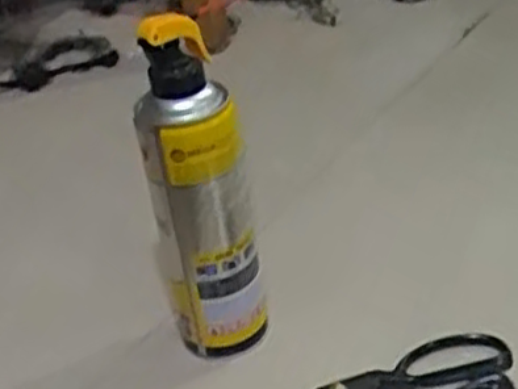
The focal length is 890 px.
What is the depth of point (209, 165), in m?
0.57
